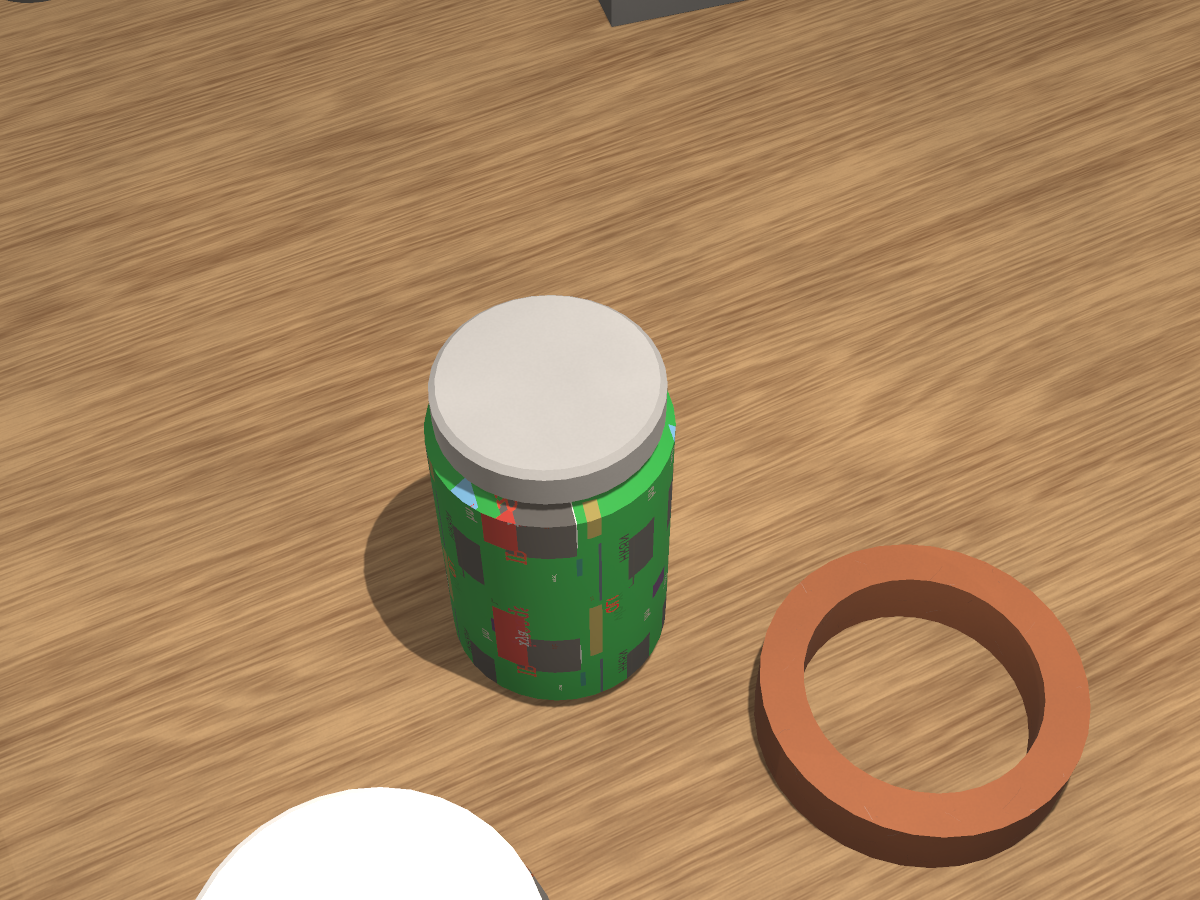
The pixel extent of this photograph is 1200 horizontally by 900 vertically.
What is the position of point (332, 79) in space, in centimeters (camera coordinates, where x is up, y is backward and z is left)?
(17.0, -69.6, 12.3)

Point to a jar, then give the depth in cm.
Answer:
(553, 492), 40.9 cm

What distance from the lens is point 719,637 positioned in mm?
519

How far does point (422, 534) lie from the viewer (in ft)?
1.790

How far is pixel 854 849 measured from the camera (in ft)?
1.552

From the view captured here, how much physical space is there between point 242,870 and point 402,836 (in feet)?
0.117

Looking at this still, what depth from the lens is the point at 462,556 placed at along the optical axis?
0.451m

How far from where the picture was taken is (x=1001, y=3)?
0.726 meters

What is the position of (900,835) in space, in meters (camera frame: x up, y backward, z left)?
(-0.115, -0.454, -0.090)

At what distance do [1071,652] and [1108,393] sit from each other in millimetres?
136

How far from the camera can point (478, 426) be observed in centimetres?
41.3

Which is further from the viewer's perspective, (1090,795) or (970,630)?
(970,630)

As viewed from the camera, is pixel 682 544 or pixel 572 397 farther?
pixel 682 544

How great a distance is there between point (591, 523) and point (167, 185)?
0.327 m

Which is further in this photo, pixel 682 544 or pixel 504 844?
pixel 682 544

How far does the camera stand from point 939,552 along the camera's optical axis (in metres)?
0.511

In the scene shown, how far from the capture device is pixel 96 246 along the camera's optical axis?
0.633 metres

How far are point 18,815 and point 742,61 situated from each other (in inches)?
17.53
